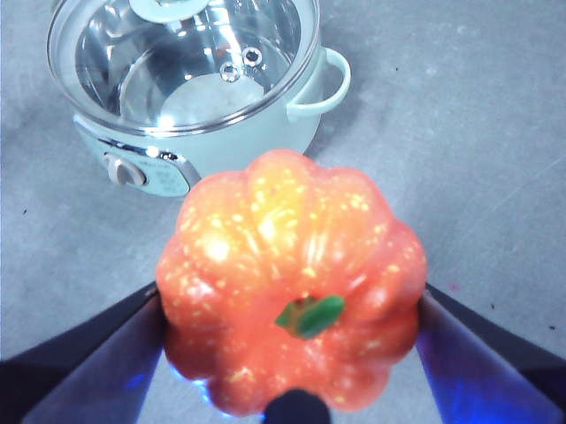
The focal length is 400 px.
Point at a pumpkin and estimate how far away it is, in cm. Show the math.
Location: (293, 287)
Opposite edges: (159, 286), (425, 275)
Span in the image = √((425 - 159)² + (286 - 275)²) = 266 px
Physical span ≈ 6.9 cm
Distance = focal length · physical span / span in the image = 400 · 6.9 / 266 = 10.4 cm
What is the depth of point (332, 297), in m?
0.096
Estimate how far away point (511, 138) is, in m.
0.456
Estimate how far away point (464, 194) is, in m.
0.427
